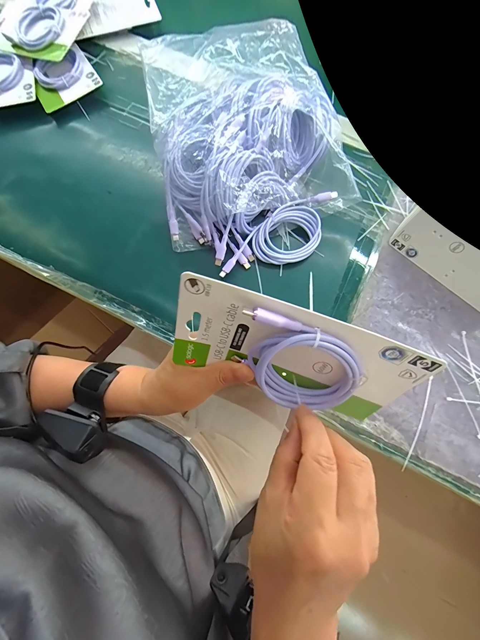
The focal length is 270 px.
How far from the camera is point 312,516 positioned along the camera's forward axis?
0.472ft

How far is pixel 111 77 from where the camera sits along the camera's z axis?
1.447 ft

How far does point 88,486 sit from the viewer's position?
24.6 cm

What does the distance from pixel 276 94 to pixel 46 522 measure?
0.472 metres

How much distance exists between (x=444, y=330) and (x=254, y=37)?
50.4 centimetres

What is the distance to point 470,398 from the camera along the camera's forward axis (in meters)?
0.321

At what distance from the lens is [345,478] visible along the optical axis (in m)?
0.157

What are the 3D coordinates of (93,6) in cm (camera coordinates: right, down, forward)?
(-24.3, -52.0, 44.1)

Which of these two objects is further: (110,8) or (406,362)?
(110,8)

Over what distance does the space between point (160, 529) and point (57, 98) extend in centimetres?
60.8

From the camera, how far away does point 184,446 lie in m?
0.375

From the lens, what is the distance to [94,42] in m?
0.450

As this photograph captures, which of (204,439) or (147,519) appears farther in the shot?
(204,439)

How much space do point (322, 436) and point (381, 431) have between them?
0.195m

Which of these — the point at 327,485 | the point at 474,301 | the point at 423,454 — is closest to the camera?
the point at 327,485

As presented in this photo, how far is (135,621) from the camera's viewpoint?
0.149 m

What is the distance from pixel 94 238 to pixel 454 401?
0.535 m

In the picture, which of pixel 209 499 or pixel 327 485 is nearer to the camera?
pixel 327 485

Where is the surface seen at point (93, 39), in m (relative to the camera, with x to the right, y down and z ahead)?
(-0.246, -0.473, 0.448)

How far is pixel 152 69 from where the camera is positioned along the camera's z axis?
404 mm

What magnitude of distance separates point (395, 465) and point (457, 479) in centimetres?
78.9

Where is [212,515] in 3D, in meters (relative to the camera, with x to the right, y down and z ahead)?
(-0.035, 0.246, 0.336)

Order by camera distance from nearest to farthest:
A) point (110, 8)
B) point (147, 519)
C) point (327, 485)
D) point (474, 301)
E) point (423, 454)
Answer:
point (327, 485) → point (147, 519) → point (423, 454) → point (474, 301) → point (110, 8)
